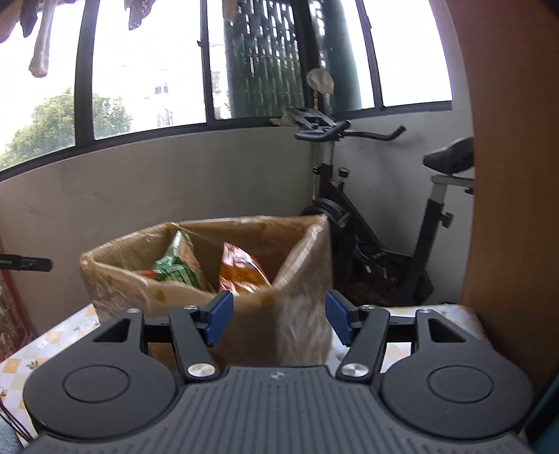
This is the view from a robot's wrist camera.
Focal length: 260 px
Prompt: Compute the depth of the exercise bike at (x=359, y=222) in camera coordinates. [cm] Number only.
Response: 112.4

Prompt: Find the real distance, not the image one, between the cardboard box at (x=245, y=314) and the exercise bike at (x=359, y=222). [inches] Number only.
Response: 40.8

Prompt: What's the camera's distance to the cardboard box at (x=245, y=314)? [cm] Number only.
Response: 16.7

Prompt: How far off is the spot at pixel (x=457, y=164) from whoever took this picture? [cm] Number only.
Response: 61.9

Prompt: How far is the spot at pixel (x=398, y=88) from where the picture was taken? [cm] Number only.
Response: 116.2

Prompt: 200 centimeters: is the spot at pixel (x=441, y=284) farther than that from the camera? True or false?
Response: False

